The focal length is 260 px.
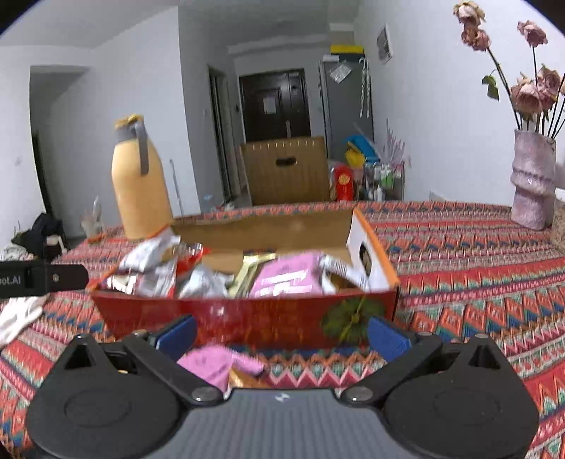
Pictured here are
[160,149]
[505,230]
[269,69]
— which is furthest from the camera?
[269,69]

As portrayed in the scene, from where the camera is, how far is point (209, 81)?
2.870 meters

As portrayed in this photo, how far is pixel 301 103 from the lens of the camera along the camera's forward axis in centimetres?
415.5

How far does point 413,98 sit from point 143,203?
1.723m

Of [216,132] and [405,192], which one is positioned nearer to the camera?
[405,192]

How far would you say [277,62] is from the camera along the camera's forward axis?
373.9 centimetres

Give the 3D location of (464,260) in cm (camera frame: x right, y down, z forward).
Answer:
(29.5, 0.8, 35.4)

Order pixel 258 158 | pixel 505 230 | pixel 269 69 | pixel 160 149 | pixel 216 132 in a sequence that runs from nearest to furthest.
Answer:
1. pixel 505 230
2. pixel 258 158
3. pixel 160 149
4. pixel 216 132
5. pixel 269 69

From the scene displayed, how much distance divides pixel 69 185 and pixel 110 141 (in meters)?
1.093

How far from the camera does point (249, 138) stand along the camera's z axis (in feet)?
14.803

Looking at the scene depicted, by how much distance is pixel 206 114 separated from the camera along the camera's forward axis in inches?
113.46

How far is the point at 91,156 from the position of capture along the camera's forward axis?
2573 mm

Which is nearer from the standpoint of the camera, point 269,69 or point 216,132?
point 216,132

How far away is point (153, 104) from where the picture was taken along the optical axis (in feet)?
7.508

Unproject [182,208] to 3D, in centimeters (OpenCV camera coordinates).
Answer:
(-115.4, -53.7, 282.9)

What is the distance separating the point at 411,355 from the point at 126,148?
663mm

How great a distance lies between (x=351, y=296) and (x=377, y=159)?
8.226 feet

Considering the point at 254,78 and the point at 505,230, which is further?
the point at 254,78

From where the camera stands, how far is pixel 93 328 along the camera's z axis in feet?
0.944

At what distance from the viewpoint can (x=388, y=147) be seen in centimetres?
216.6

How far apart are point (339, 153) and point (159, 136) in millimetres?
2059

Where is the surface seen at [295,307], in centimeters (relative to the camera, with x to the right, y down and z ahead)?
(1.0, 4.3, 21.6)

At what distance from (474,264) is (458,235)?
118 millimetres
